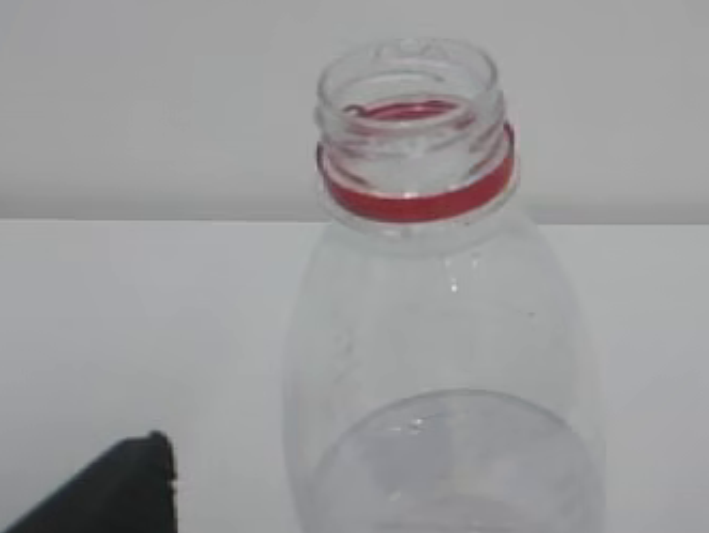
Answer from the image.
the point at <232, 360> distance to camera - 45.2 centimeters
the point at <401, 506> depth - 18.7 centimeters
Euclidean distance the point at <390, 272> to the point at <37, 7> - 38.1 centimeters
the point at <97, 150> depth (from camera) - 54.4 centimeters
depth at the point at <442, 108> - 15.7 centimeters
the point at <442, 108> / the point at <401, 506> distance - 7.3 centimeters
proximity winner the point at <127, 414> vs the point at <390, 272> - The point at <390, 272>
